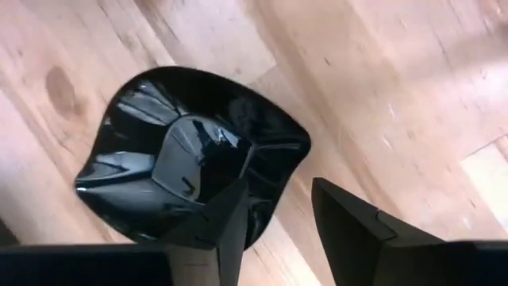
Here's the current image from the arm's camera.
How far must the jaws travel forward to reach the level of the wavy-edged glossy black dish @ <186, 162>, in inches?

0.6

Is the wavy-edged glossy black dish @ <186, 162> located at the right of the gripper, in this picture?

no

